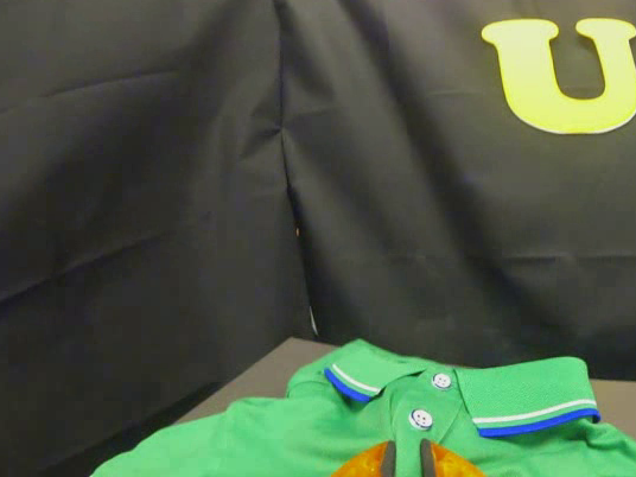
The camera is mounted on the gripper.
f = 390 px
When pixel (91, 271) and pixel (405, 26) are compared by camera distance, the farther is pixel (405, 26).
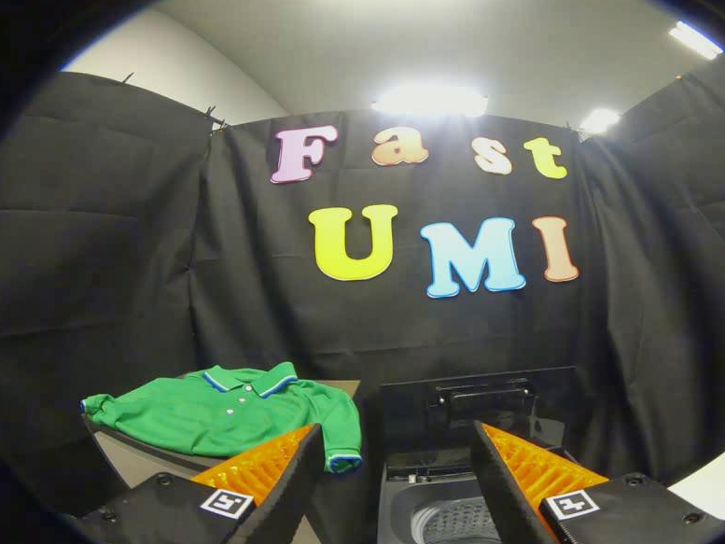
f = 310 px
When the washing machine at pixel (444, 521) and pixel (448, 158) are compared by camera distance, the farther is pixel (448, 158).
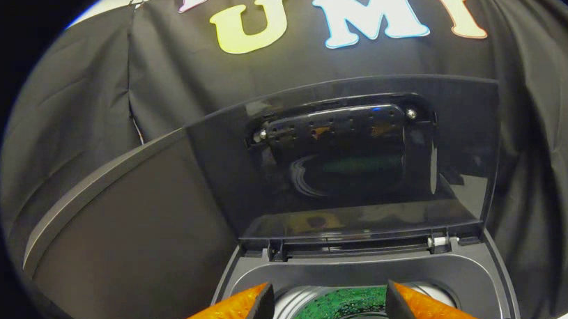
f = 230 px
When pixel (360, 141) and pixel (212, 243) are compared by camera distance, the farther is pixel (212, 243).
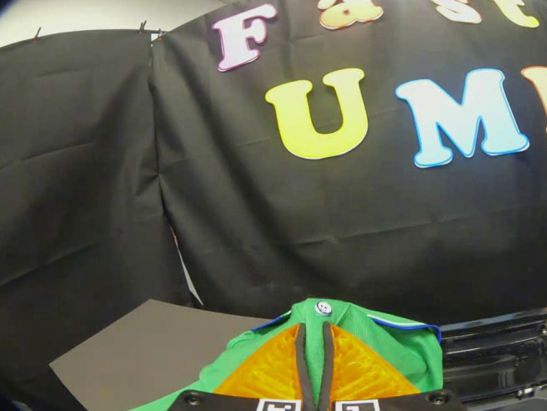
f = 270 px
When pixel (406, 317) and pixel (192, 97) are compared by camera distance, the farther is pixel (192, 97).
